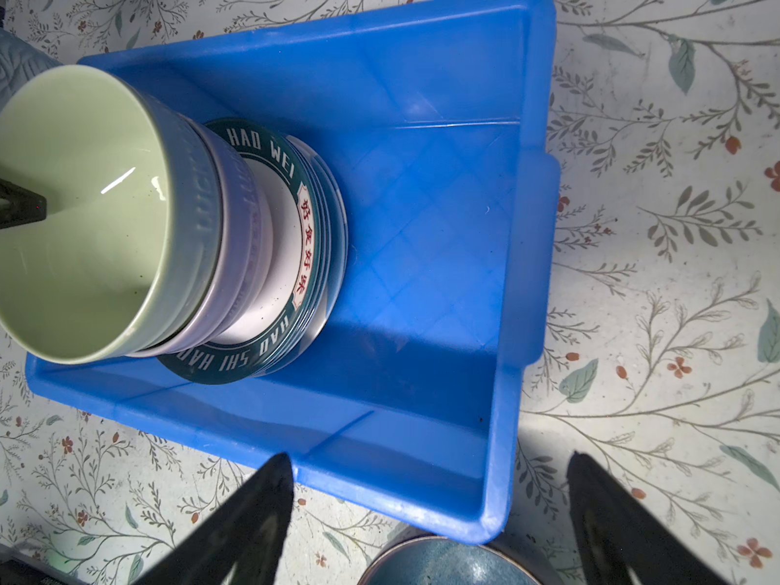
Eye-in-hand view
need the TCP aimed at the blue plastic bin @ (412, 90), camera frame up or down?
up
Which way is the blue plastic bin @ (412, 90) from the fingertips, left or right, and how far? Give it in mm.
left by 11 millimetres
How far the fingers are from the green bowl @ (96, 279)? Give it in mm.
approx. 272 millimetres
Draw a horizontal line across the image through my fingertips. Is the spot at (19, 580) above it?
no
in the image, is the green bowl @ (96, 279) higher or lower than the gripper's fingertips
higher
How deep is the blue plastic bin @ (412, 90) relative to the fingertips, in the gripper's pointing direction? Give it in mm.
approx. 198 millimetres
